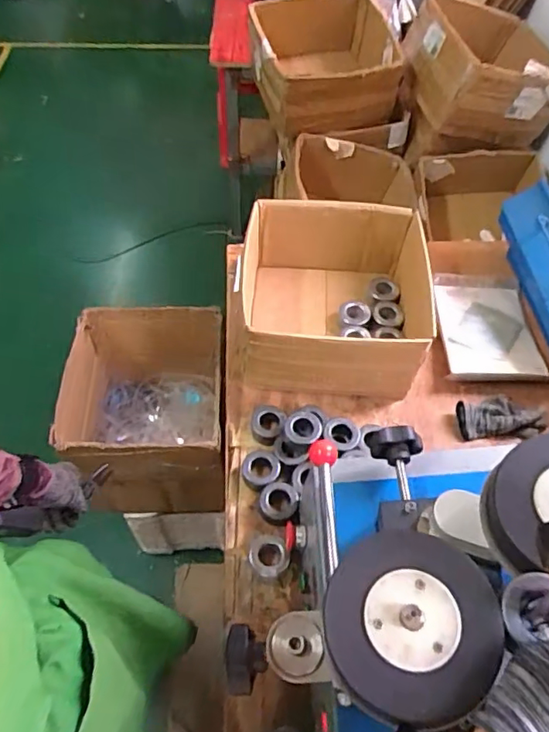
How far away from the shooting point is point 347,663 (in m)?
0.414

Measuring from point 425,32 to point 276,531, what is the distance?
1.244 metres

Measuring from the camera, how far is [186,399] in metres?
1.270

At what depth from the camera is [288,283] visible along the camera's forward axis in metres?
1.161

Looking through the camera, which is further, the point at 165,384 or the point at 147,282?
the point at 147,282

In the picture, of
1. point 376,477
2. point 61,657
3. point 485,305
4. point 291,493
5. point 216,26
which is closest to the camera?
point 61,657

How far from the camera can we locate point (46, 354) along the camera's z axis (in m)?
1.885

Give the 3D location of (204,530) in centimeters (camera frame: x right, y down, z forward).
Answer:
(-16.6, 38.9, 130.1)

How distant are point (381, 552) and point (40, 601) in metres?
0.313

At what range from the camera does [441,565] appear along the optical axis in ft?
1.422

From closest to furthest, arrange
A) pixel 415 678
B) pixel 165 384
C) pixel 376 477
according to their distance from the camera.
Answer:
pixel 415 678
pixel 376 477
pixel 165 384

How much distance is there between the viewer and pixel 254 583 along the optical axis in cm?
82.5

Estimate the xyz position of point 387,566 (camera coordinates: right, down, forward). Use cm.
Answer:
(9.0, 16.1, 44.0)

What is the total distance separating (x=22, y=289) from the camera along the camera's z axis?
1.987 metres

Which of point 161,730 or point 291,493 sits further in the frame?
point 161,730

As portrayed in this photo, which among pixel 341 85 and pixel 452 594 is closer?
pixel 452 594

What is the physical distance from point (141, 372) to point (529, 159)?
1130mm

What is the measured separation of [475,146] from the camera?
1.409 m

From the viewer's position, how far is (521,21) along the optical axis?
1475 mm

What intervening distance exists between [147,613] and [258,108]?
1.952 metres

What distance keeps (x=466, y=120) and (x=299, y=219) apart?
0.576 metres

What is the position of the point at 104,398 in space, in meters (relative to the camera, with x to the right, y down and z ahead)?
(-0.383, 0.074, 1.240)

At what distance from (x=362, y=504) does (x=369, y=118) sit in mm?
1111
